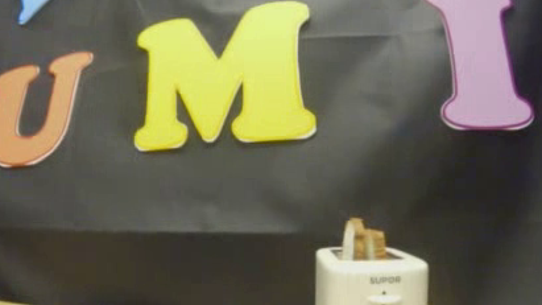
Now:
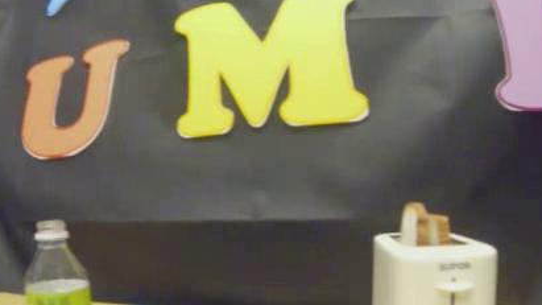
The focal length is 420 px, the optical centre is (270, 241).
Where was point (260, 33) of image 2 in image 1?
[217, 50]
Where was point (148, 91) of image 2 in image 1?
[109, 103]
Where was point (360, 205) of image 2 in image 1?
[306, 219]
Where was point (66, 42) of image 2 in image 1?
[34, 52]
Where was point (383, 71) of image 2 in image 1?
[332, 90]
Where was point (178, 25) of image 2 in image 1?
[140, 40]
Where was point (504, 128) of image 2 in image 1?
[448, 146]
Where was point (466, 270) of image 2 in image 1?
[396, 283]
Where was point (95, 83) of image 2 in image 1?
[59, 94]
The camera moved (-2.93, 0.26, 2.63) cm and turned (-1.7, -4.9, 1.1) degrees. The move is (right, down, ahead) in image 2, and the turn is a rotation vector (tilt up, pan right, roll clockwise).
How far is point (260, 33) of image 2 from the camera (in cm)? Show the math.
Match in image 1: (217, 50)
Lens distortion: too large to triangulate
Estimated depth ~ 70.7 cm
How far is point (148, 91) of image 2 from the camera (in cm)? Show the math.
Match in image 1: (109, 103)
Lens distortion: too large to triangulate
Estimated depth ~ 78.2 cm
